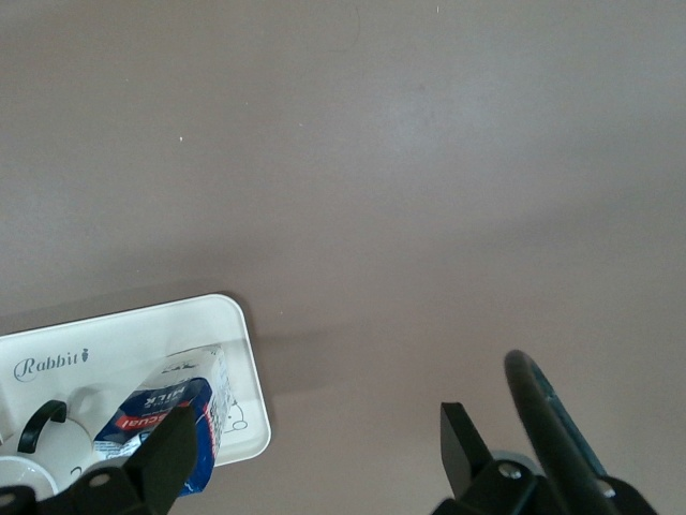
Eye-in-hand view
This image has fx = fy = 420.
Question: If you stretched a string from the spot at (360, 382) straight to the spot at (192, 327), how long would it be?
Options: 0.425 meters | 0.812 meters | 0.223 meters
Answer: 0.223 meters

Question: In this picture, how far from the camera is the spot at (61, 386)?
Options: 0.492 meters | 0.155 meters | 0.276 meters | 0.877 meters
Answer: 0.492 meters

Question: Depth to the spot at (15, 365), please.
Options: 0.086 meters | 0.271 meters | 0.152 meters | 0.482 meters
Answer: 0.482 meters

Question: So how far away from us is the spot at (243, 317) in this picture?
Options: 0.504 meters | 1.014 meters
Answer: 0.504 meters

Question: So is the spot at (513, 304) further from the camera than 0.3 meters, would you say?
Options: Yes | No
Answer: Yes

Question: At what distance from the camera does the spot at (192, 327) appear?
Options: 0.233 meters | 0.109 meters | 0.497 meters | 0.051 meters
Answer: 0.497 meters

